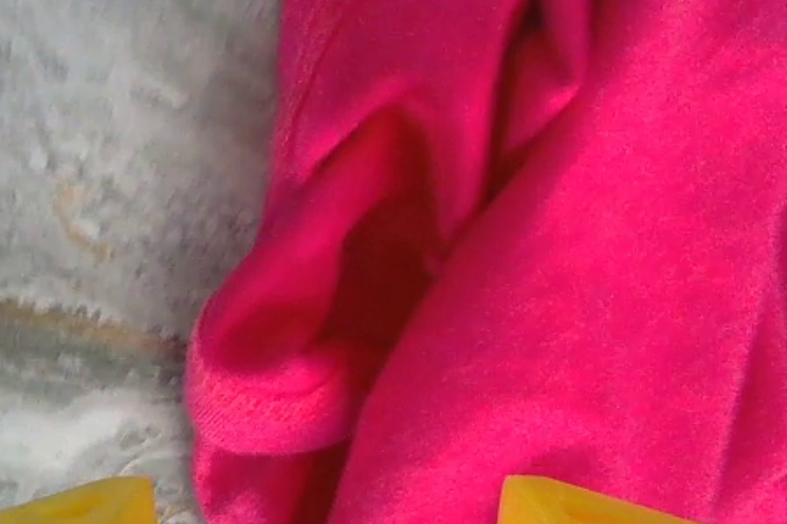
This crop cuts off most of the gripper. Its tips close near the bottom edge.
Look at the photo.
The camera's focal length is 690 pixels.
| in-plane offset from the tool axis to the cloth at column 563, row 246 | right: 0.042 m and up: 0.021 m |
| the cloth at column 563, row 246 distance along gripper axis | 0.042 m |
